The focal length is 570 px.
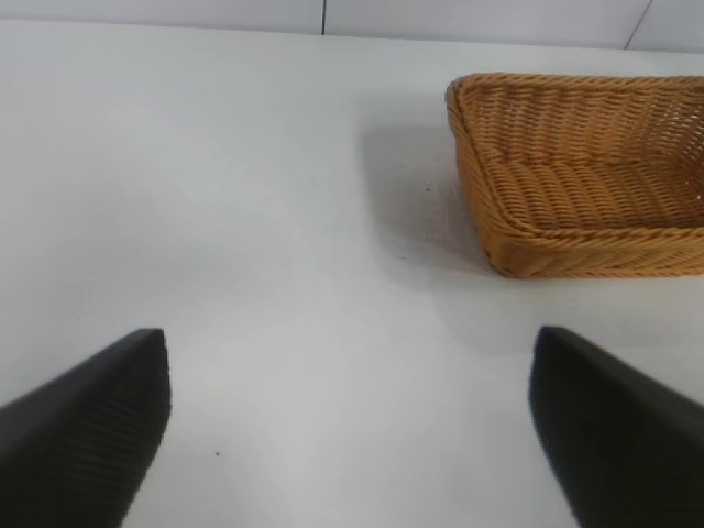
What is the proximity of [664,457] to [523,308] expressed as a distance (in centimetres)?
38.5

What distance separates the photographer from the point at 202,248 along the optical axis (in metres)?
0.46

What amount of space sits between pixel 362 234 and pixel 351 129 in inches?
5.46

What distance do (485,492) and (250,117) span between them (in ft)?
1.31

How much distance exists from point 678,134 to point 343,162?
12.74 inches

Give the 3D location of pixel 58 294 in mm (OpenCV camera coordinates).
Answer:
(-218, 33, 416)

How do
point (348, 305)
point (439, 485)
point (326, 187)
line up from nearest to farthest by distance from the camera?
point (439, 485), point (348, 305), point (326, 187)

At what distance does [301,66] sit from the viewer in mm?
628

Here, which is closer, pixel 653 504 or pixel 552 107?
pixel 653 504

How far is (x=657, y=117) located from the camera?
53.7 centimetres

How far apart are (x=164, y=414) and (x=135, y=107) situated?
502mm

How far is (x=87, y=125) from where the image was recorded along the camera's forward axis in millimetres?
534

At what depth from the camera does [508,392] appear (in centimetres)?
40.4

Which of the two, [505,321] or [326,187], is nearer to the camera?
[505,321]

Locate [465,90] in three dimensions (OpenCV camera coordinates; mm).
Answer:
(91, -135, 486)

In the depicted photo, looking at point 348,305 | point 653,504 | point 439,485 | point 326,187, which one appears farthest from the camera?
point 326,187

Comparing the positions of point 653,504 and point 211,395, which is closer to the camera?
point 653,504

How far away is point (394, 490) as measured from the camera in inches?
13.89

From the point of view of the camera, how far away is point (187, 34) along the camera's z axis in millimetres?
644

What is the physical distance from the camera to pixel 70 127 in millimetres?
530

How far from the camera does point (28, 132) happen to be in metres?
0.52

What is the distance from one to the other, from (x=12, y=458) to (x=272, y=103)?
54.3cm

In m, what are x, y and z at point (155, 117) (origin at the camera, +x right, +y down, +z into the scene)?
(-0.196, -0.128, 0.551)
